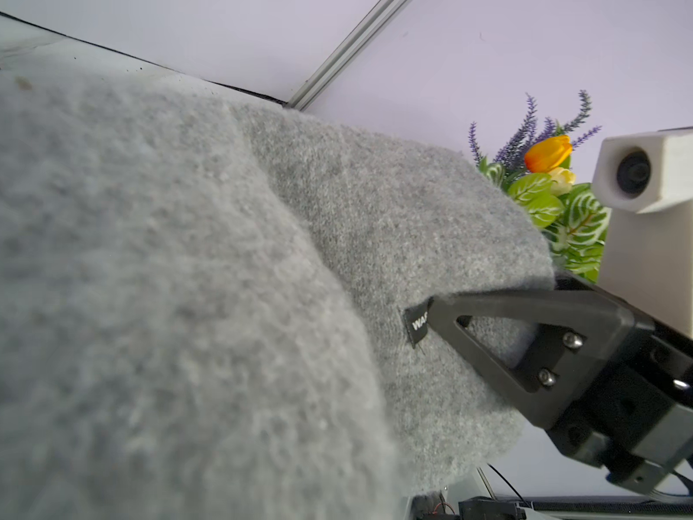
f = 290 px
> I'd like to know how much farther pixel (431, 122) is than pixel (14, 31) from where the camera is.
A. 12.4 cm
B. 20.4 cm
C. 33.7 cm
C. 33.7 cm
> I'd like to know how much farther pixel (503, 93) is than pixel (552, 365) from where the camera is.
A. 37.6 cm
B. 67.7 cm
A. 37.6 cm
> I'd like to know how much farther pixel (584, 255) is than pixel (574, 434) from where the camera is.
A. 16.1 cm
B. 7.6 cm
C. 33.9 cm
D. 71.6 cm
A. 16.1 cm
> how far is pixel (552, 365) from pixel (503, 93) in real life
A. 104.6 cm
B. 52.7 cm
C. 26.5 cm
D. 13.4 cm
B. 52.7 cm
